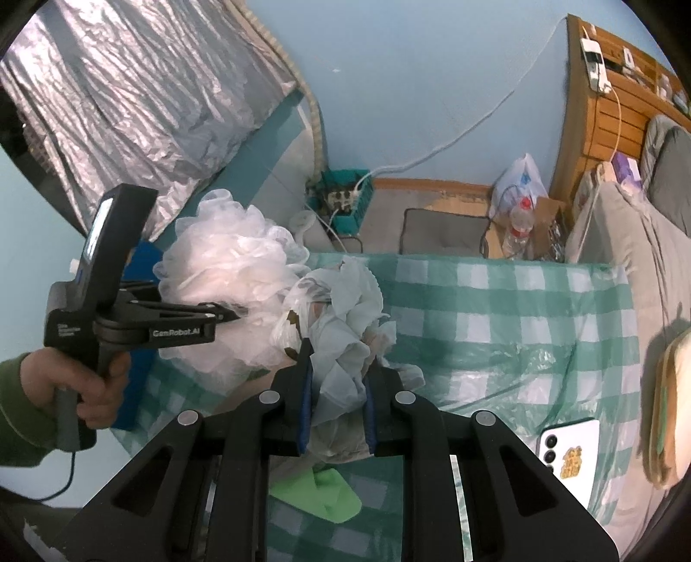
Of the spot at pixel (521, 97) and the spot at pixel (319, 497), which lies nearer to the camera?
a. the spot at pixel (521, 97)
b. the spot at pixel (319, 497)

b

Checking: how far is the spot at pixel (412, 418) from my camera right now?
a. 4.3 inches
b. 2.6 inches

b

Looking at this photo, what's the depth of the spot at pixel (222, 356)?
a. 5.7 inches
b. 8.2 inches

b

How far off is the spot at pixel (435, 197) from whoever took this picture?
a. 13.9 inches
b. 48.7 inches
c. 7.4 inches
d. 26.0 inches

b

Range to the spot at pixel (161, 397)?
a. 7.6 inches
b. 19.1 inches
c. 12.0 inches
d. 4.8 inches

c

